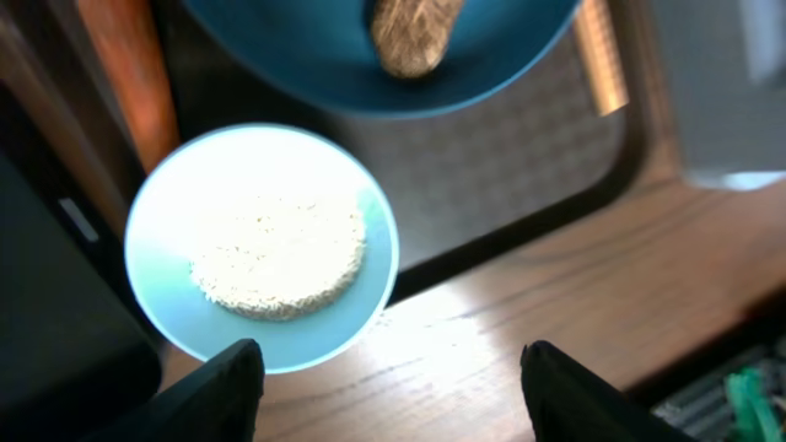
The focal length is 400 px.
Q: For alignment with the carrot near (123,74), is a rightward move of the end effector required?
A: no
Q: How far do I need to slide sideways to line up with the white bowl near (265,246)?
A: 7.0 centimeters left
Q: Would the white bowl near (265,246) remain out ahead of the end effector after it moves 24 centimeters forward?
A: no
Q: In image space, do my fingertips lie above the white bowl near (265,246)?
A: no
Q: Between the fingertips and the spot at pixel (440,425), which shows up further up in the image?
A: the fingertips
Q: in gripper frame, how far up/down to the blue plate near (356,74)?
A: 5.0 centimeters up
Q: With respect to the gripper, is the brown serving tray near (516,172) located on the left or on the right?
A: right
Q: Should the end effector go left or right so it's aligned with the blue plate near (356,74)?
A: left
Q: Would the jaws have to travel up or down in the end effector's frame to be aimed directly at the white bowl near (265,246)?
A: down
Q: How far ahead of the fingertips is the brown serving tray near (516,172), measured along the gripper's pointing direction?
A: approximately 16.4 centimeters
